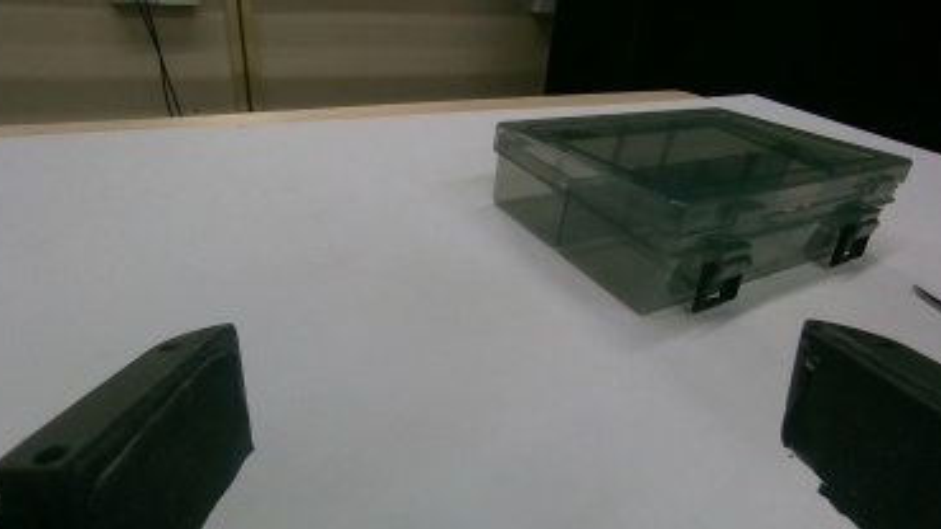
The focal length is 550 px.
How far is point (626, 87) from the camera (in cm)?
148.8
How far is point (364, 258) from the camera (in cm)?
26.8
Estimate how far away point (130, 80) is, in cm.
126.6
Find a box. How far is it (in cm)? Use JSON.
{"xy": [687, 199], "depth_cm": 22.8}
